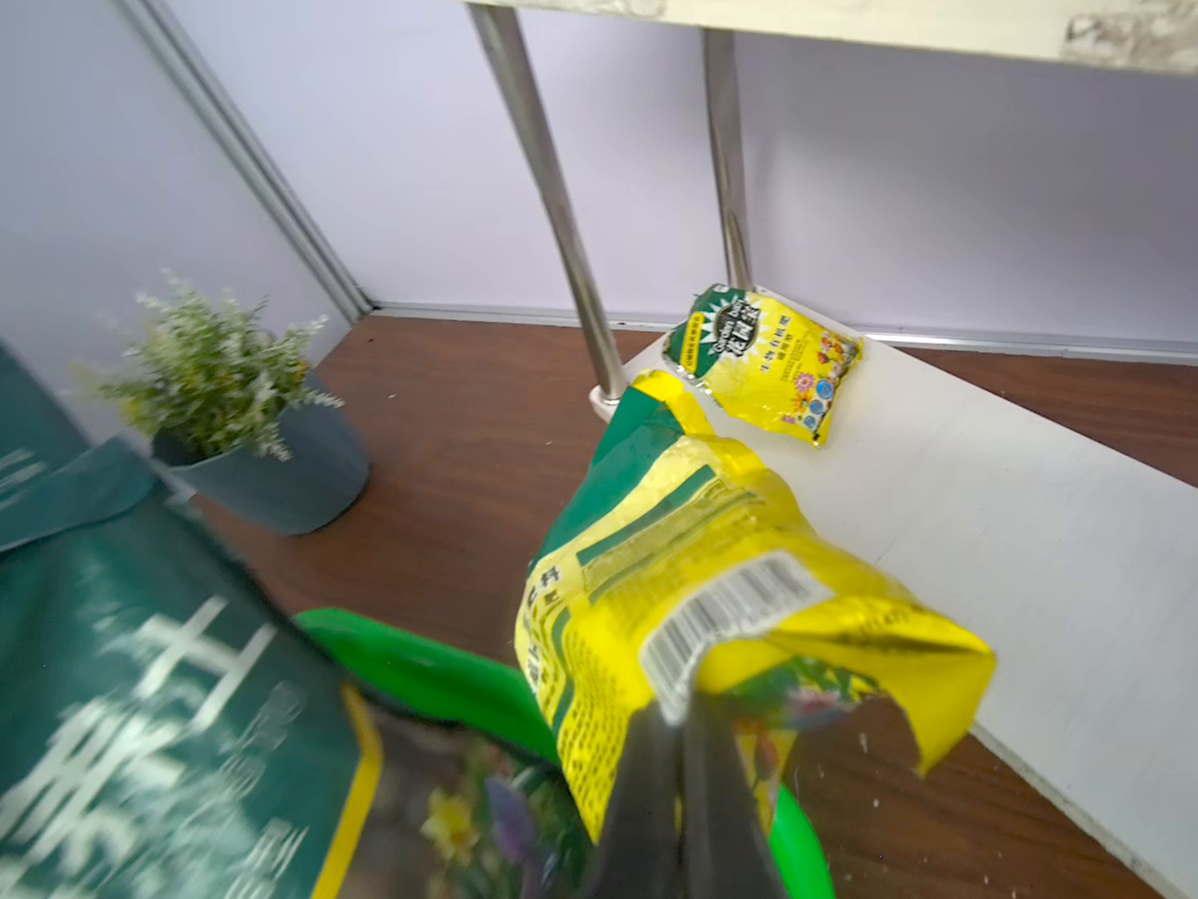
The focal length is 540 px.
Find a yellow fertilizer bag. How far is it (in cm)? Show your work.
Position in the image: (754, 352)
Endpoints: (679, 327), (837, 391)
Size in the image = √((837 - 679)² + (391 - 327)²) = 170 px
Actual size ≈ 12.9 cm
Depth = focal length · actual size / size in the image = 540 · 12.9 / 170 = 41.0 cm
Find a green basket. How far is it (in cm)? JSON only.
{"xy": [450, 685], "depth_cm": 30.5}
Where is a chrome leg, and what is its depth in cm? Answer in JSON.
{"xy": [498, 28], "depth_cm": 27.0}
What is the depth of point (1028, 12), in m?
0.108
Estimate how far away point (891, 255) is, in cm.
46.4
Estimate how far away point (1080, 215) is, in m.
0.396
